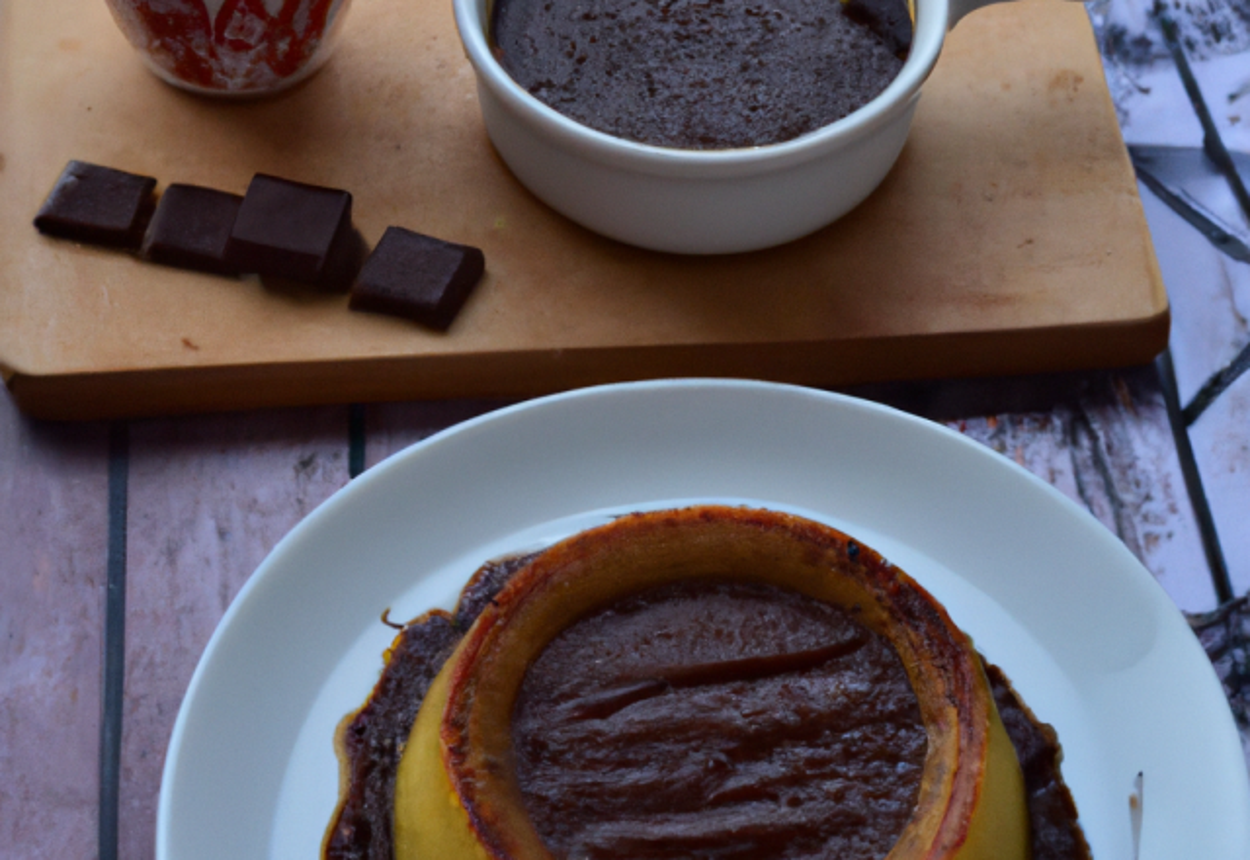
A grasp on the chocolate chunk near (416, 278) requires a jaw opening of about 1.7 cm.
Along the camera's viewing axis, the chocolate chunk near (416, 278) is 35.6 cm out.
